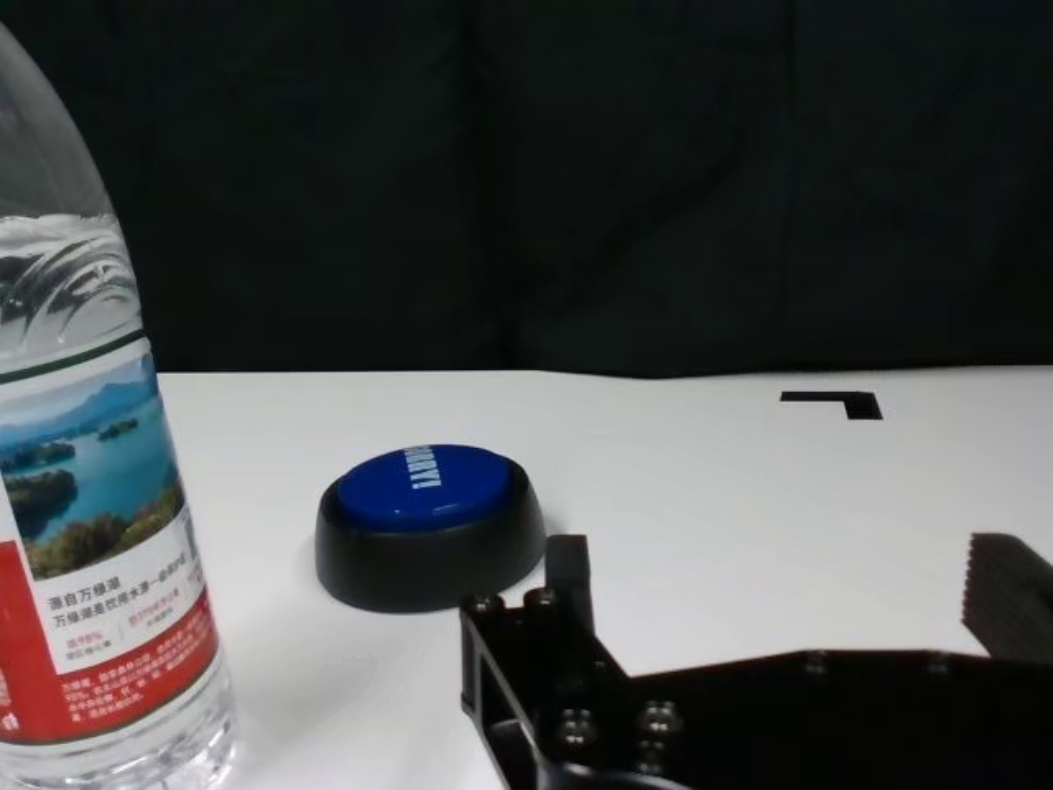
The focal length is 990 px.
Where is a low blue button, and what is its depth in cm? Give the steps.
Pixel: (430, 486)
Edges: (338, 494), (510, 482)
Apparent size = √((510 - 338)² + (494 - 482)²) = 172 px
True size ≈ 6.3 cm
Distance = focal length × true size / apparent size = 990 × 6.3 / 172 = 36.3 cm
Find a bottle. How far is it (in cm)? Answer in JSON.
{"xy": [115, 683], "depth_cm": 23.7}
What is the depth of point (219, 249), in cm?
60.3
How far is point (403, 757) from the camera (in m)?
0.28
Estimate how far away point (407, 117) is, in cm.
56.1
